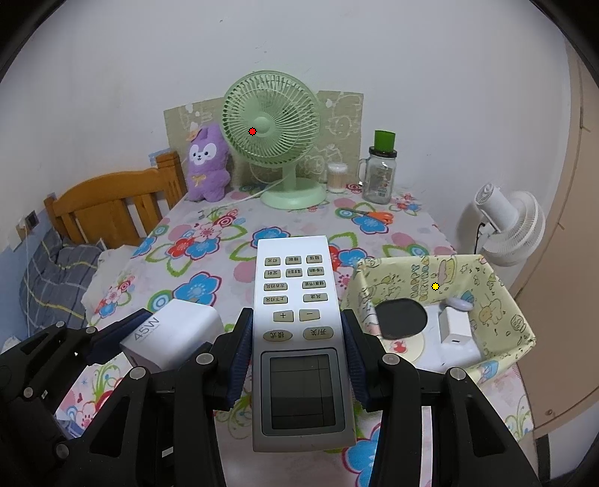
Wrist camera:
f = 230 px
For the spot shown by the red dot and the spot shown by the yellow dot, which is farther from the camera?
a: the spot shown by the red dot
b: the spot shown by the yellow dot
a: the spot shown by the red dot
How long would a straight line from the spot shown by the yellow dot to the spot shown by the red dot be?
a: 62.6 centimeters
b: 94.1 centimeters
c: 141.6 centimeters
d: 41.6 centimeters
d: 41.6 centimeters
